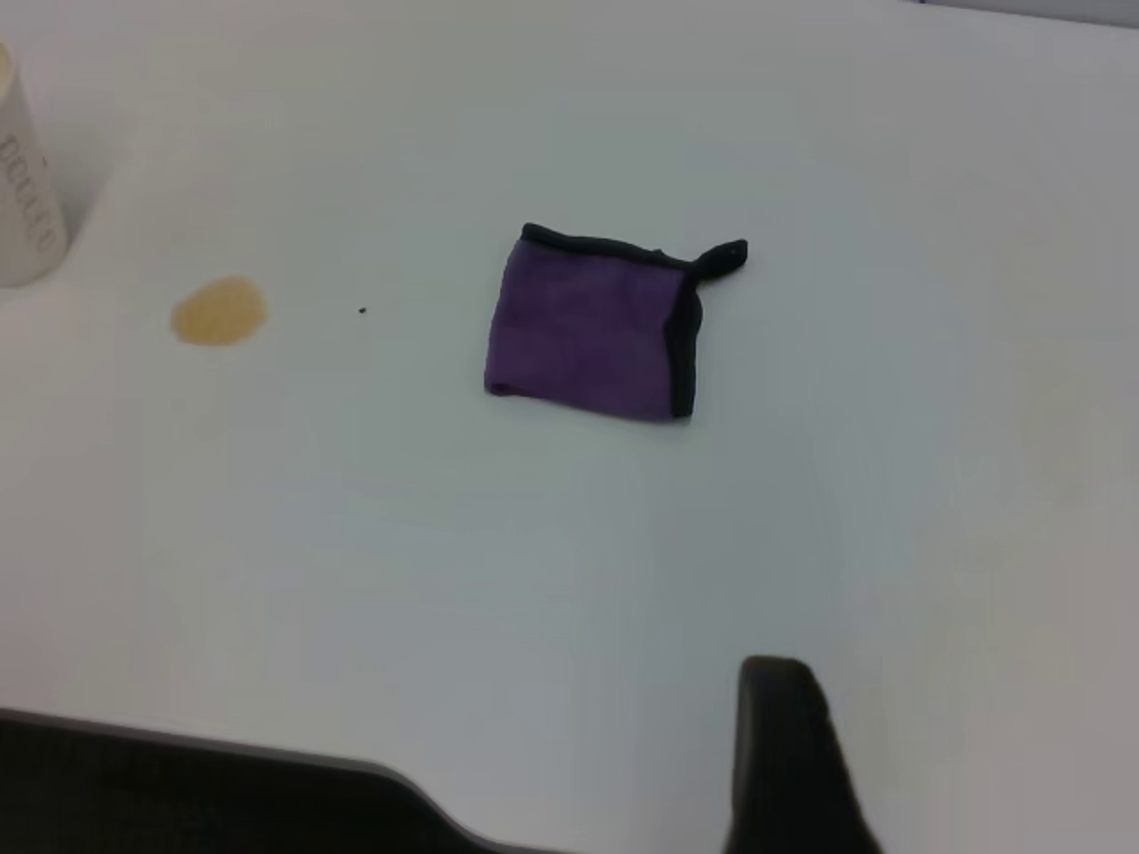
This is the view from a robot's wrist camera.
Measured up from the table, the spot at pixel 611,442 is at 0.000 meters.
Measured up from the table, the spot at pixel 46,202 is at 0.042 meters.
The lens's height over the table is 0.470 meters.
